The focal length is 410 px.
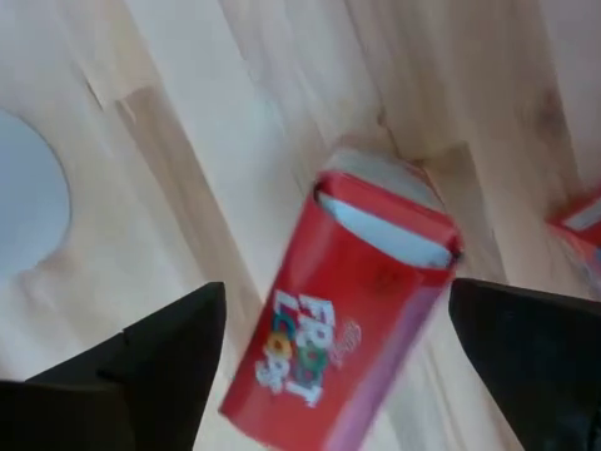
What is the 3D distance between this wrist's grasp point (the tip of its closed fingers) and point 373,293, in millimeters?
20

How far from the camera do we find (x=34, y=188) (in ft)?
0.704

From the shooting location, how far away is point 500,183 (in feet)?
0.646

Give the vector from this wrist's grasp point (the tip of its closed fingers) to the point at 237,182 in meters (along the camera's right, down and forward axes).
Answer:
(-0.044, -0.044, 0.114)

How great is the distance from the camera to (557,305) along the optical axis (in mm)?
78

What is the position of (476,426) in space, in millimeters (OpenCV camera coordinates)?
(103, 117, 234)

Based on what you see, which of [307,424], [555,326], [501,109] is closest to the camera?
[555,326]

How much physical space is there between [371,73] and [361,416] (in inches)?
6.10

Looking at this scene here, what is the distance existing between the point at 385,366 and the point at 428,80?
14.5cm

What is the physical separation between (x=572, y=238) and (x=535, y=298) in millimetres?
119

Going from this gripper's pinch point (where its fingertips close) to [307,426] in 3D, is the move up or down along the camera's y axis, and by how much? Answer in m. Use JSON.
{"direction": "down", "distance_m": 0.032}

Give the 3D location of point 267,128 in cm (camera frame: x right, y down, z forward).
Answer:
(-1.7, -5.1, 21.2)

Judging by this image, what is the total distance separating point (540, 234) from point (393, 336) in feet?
0.474

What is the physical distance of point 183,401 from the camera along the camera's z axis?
0.080 metres

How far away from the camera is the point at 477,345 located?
9.3cm

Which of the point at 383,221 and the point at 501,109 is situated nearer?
the point at 383,221

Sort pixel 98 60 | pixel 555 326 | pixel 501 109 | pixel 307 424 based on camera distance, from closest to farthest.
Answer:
pixel 555 326
pixel 307 424
pixel 501 109
pixel 98 60

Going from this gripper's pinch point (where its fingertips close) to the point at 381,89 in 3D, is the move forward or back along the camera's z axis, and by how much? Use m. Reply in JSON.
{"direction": "forward", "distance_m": 0.087}

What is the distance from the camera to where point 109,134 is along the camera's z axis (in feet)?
0.758

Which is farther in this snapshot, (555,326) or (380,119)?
(380,119)

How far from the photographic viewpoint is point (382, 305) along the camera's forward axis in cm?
9.1

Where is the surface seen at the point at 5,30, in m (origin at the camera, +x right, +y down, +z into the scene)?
(-0.168, -0.111, 0.229)

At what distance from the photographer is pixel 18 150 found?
8.46 inches

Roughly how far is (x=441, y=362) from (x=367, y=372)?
15.0 cm

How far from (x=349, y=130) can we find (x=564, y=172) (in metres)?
0.103

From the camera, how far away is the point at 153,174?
232 millimetres

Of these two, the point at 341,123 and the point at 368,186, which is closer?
the point at 368,186
